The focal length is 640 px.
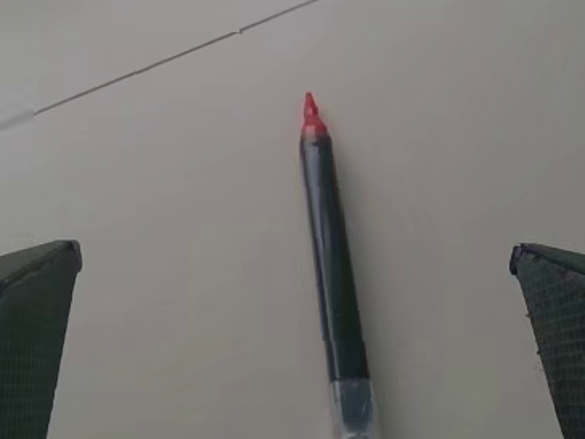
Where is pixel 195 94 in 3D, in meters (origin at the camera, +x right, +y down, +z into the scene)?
(-0.037, -0.048, 0.239)

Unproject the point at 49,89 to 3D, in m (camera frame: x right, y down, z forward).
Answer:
(-0.098, -0.052, 0.246)

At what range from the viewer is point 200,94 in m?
0.239

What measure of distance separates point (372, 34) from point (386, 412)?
152 mm

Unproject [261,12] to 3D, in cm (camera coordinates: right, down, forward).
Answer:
(-1.4, -8.8, 26.7)

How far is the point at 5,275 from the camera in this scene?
76mm

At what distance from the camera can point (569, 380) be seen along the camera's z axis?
0.301 feet

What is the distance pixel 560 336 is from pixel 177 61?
0.195m

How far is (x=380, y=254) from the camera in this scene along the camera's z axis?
195 millimetres

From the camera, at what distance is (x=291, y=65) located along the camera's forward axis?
24.5cm

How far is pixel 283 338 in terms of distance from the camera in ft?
0.593

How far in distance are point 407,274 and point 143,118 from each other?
0.370 feet

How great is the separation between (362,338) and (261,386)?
0.031 m

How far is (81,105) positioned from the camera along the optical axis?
239 mm

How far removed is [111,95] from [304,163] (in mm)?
86

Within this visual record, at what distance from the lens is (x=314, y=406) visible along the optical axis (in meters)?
0.170

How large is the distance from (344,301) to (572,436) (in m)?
0.094

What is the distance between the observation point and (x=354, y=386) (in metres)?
0.168
